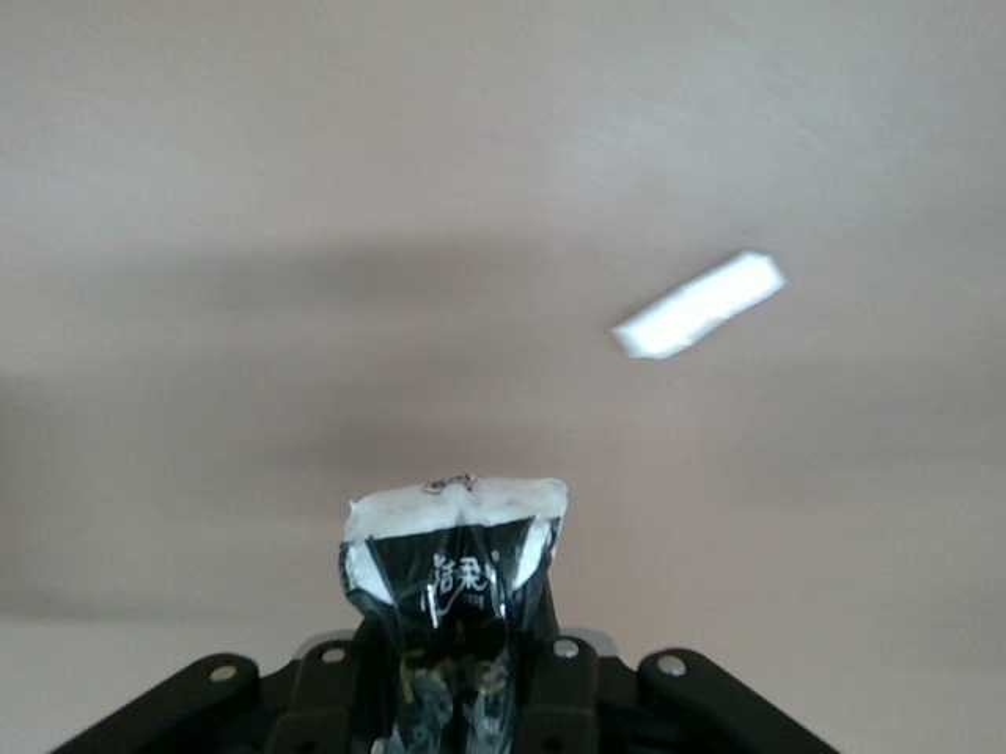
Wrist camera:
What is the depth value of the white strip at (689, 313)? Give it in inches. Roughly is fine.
about 11 inches
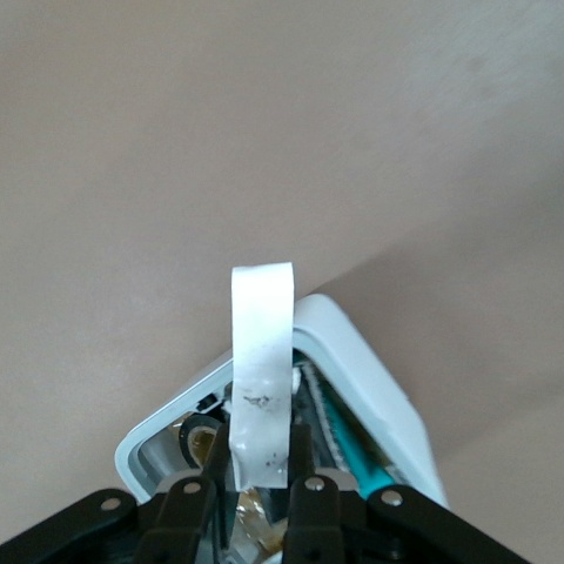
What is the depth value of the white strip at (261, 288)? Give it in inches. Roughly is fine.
about 6 inches
